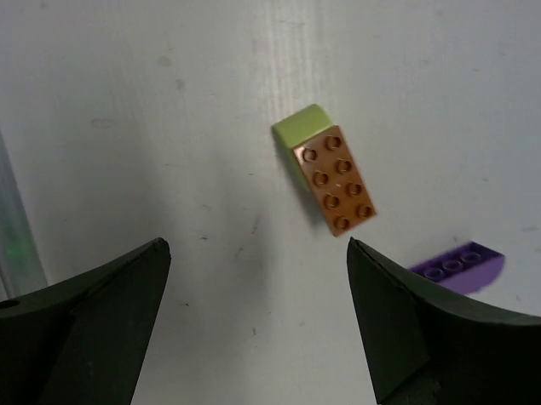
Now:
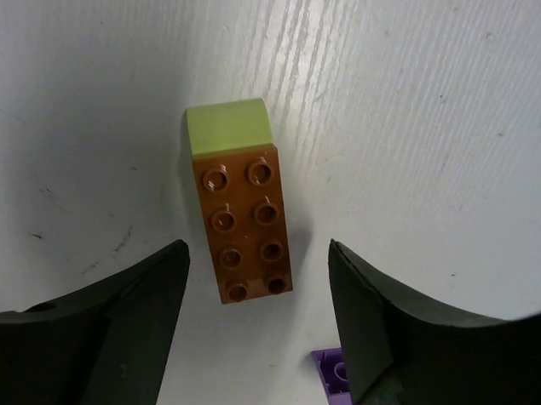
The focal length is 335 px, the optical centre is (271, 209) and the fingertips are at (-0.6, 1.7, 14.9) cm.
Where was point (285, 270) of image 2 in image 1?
[368, 200]
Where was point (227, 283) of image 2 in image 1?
[334, 220]
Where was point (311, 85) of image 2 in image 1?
[340, 85]
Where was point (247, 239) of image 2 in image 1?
[338, 186]
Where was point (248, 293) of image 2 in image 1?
[350, 222]
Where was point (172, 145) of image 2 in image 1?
[270, 151]
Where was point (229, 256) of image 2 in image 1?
[331, 200]
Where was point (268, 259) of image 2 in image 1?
[355, 195]
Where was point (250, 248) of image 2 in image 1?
[342, 191]
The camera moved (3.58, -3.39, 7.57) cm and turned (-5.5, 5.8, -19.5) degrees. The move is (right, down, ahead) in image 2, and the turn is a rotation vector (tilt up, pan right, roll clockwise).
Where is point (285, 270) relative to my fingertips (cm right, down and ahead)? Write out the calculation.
In image 1: (368, 200)
Lens distortion: small
With the camera's turn undone = (368, 200) rotated by (5.5, -5.8, 19.5) degrees = (336, 196)
Disparity in y = 196 - 270 = -74 px
Pixels from centre = 196 - 209 = -13 px
Depth = (focal length * move down - pixels from centre * move ahead) / disparity = (335 * (-3.39) - (-13) * 7.57) / (-74) = (-1135.65 - (-98.41)) / (-74) = -1037.24 / (-74) = 14.0 cm
Right of the camera = (x - centre x) * depth / focal length = (285 - 271) * 14.0 / 335 = 0.6 cm
Down from the camera = (y - centre y) * depth / focal length = (270 - 209) * 14.0 / 335 = 2.5 cm
From the fingertips = (right, down, depth) - fingertips = (0.6, 2.5, 14.0) - (-0.6, 1.7, 14.9) = (1.2, 0.8, -0.9) cm
Is that point where the fingertips would close? yes
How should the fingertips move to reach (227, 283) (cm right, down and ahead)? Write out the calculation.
In image 1: (334, 220)
Lens distortion: small
With the camera's turn undone = (334, 220) rotated by (5.5, -5.8, 19.5) degrees = (298, 203)
Disparity in y = 203 - 283 = -80 px
Pixels from centre = 203 - 209 = -6 px
Depth = (focal length * move down - pixels from centre * move ahead) / disparity = (335 * (-3.39) - (-6) * 7.57) / (-80) = (-1135.65 - (-45.42)) / (-80) = -1090.23 / (-80) = 13.6 cm
Right of the camera = (x - centre x) * depth / focal length = (227 - 271) * 13.6 / 335 = -1.8 cm
Down from the camera = (y - centre y) * depth / focal length = (283 - 209) * 13.6 / 335 = 3.0 cm
From the fingertips = (right, down, depth) - fingertips = (-1.8, 3.0, 13.6) - (-0.6, 1.7, 14.9) = (-1.2, 1.3, -1.3) cm
Is that point where the fingertips would close? yes
